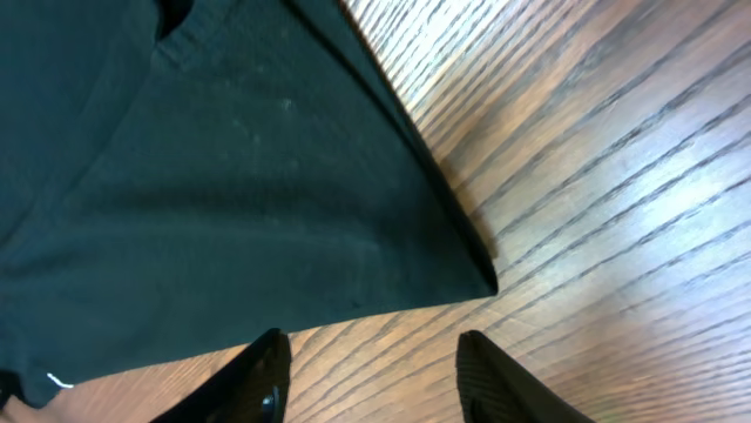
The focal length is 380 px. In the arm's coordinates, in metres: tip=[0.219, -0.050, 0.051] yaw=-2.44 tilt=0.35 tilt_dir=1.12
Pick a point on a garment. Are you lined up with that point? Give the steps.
Garment: at (230, 207)
Going straight down, the gripper lands at: (423, 222)
Error right in the image ≈ -0.085 m
Error up in the image ≈ -0.009 m (as if seen from straight overhead; perspective puts the point's pixel above the landing spot)
Image right, in the arm's axes = (cos(yaw), sin(yaw)) = (cos(-2.44), sin(-2.44)) = (-0.764, -0.645)
Image up, in the arm's axes = (-sin(yaw), cos(yaw)) = (0.645, -0.764)
Move = error right · image right + error up · image up = -0.085 · (-0.764, -0.645) + (-0.009) · (0.645, -0.764) = (0.059, 0.062) m
Goal = tip + move = (0.219, -0.050) + (0.059, 0.062) = (0.278, 0.012) m
Length of the move = √(0.059² + 0.062²) = 0.086 m
Lined up (within 0.02 m)? 0.086 ≥ 0.02, so no
